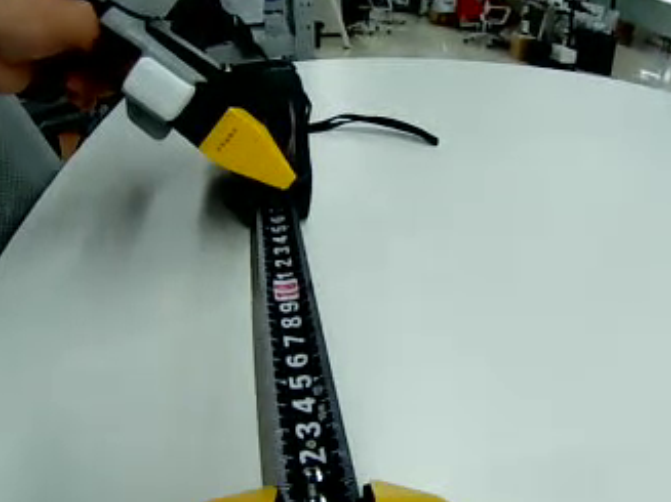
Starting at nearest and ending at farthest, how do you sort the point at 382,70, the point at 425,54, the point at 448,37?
the point at 382,70 → the point at 425,54 → the point at 448,37

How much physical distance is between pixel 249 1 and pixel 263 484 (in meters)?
1.345

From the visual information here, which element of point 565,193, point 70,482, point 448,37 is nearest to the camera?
point 70,482

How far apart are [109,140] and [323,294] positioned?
31.3 cm

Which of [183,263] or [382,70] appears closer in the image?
[183,263]

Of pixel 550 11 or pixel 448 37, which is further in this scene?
pixel 448 37

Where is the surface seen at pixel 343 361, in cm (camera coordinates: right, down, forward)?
(0.3, 4.5, 17.2)

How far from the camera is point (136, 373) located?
0.165m

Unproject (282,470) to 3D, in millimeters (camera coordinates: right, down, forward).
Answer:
(-15, 63, 113)

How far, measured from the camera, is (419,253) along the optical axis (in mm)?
229

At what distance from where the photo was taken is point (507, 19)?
424.0 centimetres

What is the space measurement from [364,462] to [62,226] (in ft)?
0.828

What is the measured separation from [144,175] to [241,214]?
4.47 inches

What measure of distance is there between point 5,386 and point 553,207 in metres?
0.338

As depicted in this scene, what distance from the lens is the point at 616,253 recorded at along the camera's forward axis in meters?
0.230

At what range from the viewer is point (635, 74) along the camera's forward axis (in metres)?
3.668

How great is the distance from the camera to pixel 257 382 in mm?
160

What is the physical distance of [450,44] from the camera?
421.0 centimetres

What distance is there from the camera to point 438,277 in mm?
213

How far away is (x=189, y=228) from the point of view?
0.826ft

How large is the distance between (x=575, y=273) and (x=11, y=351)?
30.3 cm

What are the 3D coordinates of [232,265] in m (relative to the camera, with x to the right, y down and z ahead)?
(-0.053, 0.007, 0.222)

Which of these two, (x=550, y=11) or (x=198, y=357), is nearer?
(x=198, y=357)
